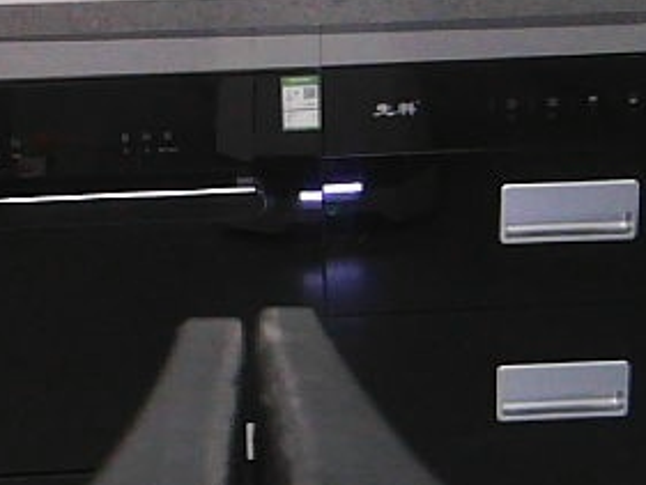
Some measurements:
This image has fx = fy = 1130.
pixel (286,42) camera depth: 127 cm.
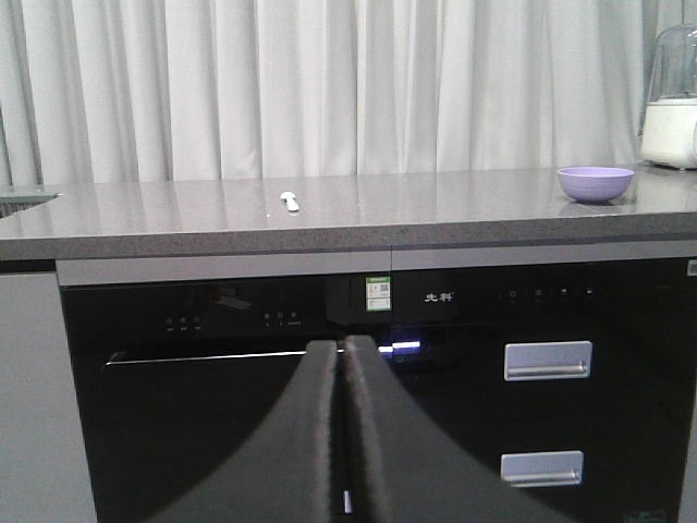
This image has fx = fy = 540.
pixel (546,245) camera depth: 93 cm.
